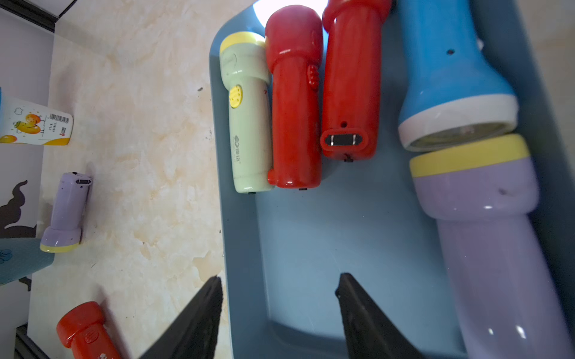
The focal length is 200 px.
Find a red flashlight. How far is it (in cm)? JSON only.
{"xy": [354, 19], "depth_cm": 13.2}
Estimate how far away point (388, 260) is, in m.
0.15
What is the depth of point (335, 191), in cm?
16.7
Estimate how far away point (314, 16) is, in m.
0.15
